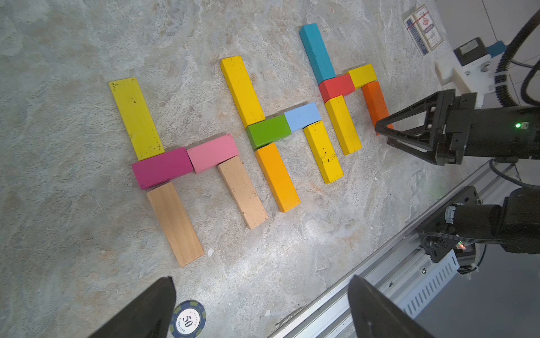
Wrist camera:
estimated depth of the lime bar at (136, 117)	22.0 cm
estimated depth of the poker chip at (188, 319)	21.9 cm
farthest of the spot at (476, 165) and the spot at (181, 286)	The spot at (476, 165)
